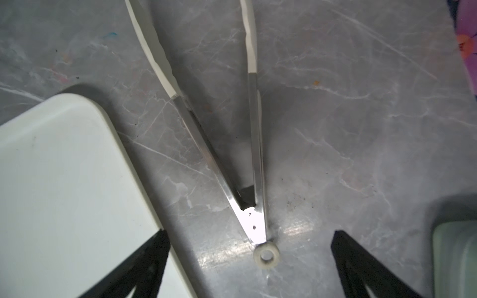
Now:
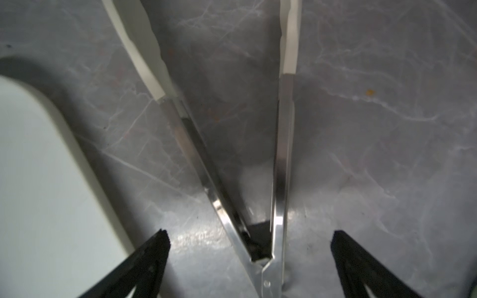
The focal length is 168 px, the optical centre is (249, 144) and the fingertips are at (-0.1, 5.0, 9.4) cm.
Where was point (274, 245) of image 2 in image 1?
[257, 196]
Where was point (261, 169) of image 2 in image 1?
[245, 144]
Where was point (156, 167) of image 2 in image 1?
[170, 149]
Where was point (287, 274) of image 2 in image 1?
[272, 229]
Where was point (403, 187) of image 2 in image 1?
[355, 149]
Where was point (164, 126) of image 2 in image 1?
[175, 119]
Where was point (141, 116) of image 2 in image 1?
[160, 114]
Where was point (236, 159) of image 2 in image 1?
[226, 138]
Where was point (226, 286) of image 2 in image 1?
[225, 242]
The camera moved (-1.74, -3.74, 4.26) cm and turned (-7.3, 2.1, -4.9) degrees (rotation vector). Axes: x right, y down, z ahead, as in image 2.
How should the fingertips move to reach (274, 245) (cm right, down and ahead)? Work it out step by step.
Match in image 1: (257, 196)
Lens distortion: small
Corrected for the turn = (257, 196) rotated by (7.3, -2.1, 4.9) degrees = (247, 174)
Parallax in y = 174 - 245 = -71 px
Pixels from centre = 174 - 144 = 30 px
Depth = (focal length · move down - pixels from centre · move ahead) / parallax = (168 · (-3.74) - 30 · 4.26) / (-71) = (-628.32 - 127.8) / (-71) = -756.12 / (-71) = 10.6 cm
Right of the camera ≈ 1.6 cm
Down from the camera ≈ 6.0 cm
From the fingertips = (right, down, depth) - fingertips = (1.6, 6.0, 10.6) - (-0.1, 5.0, 9.4) = (1.7, 1.0, 1.2) cm
Is that point where the fingertips would close? maybe
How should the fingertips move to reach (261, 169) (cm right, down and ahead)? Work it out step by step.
Match in image 1: (245, 144)
Lens distortion: small
Corrected for the turn = (245, 144) rotated by (7.3, -2.1, 4.9) degrees = (240, 122)
Parallax in y = 122 - 169 = -47 px
Pixels from centre = 122 - 144 = -22 px
Depth = (focal length · move down - pixels from centre · move ahead) / parallax = (168 · (-3.74) - (-22) · 4.26) / (-47) = (-628.32 - (-93.72)) / (-47) = -534.6 / (-47) = 11.4 cm
Right of the camera = (x - centre x) · depth / focal length = (261 - 249) · 11.4 / 168 = 0.8 cm
Down from the camera = (y - centre y) · depth / focal length = (169 - 144) · 11.4 / 168 = 1.7 cm
From the fingertips = (right, down, depth) - fingertips = (0.8, 1.7, 11.4) - (-0.1, 5.0, 9.4) = (0.9, -3.3, 2.0) cm
Is that point where the fingertips would close? no
